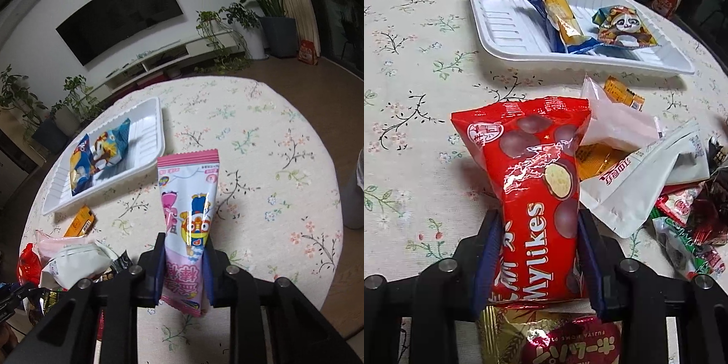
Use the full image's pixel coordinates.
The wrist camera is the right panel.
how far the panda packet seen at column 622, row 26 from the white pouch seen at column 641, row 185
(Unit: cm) 23.3 cm
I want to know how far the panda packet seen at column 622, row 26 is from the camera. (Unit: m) 0.284 m
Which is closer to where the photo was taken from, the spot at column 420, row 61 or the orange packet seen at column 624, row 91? The spot at column 420, row 61
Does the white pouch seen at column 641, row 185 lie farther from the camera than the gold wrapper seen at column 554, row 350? Yes
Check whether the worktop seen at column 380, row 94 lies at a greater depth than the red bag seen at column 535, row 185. Yes
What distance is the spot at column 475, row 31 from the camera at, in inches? 10.7 in
